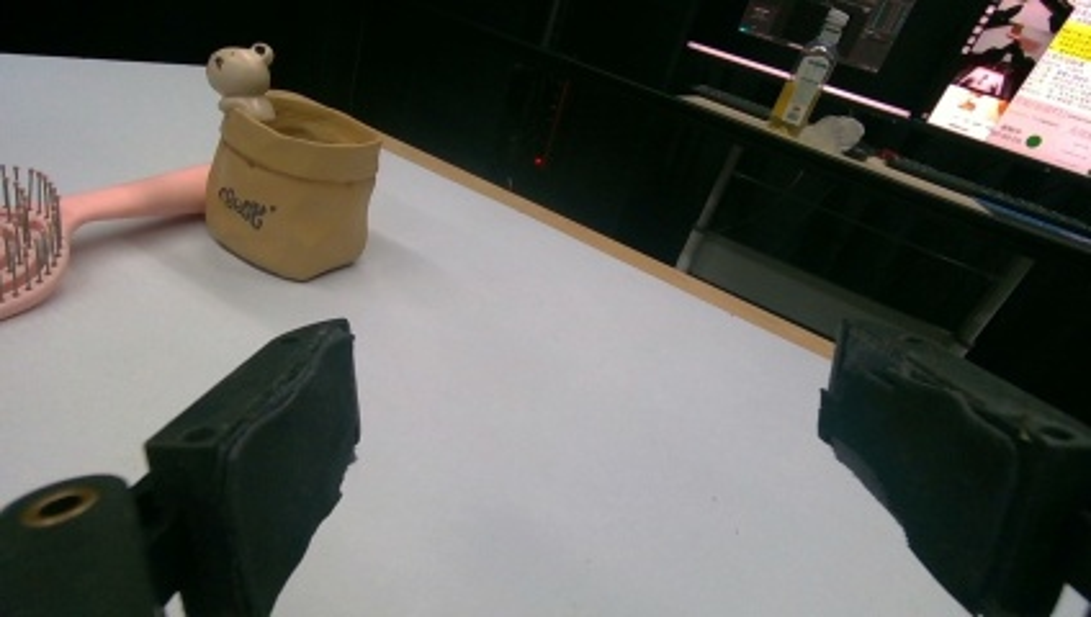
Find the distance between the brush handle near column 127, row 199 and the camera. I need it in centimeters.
27.3 cm.
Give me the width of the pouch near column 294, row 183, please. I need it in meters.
Maybe 0.078 m.
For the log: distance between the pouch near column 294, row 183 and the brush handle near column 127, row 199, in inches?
Just about 3.4 in.
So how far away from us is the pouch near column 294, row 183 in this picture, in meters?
0.268 m, roughly.
